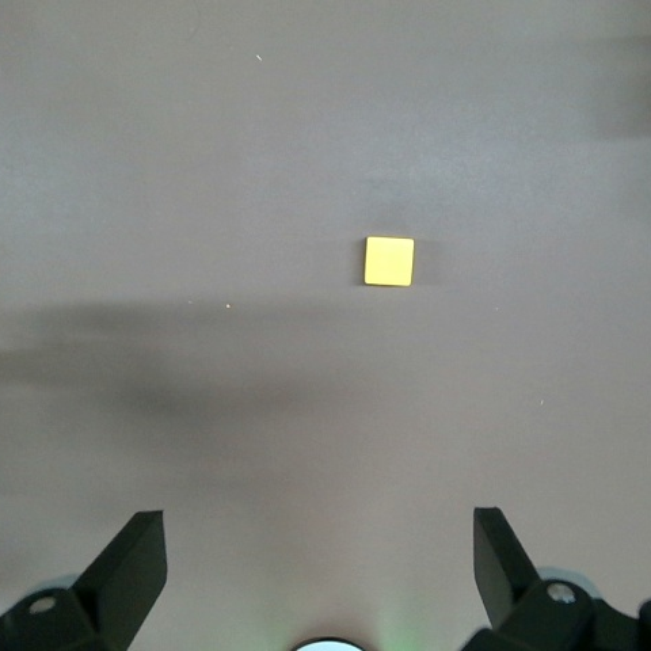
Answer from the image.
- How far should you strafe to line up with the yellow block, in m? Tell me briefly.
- Best guess: 0.05 m right.
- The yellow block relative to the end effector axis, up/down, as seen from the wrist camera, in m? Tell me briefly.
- Offset is 0.09 m up.
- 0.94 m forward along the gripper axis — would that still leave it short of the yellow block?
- no
